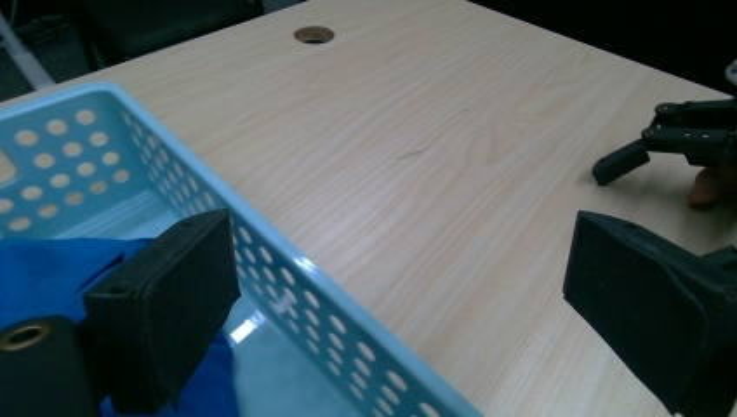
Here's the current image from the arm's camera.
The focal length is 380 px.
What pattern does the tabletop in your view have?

Light wood grain

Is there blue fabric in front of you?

Yes, there is some blue fabric at the lower left.

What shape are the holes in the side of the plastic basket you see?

The holes are round.

Find the distance between point [650, 105] and the camera.

Maybe 0.400 metres.

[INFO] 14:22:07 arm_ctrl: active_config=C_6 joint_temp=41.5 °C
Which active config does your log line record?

The active config is C_6.

If you measured from the camera, would the basket near [348, 324] or point [252, 56] be closer?

That's the basket near [348, 324].

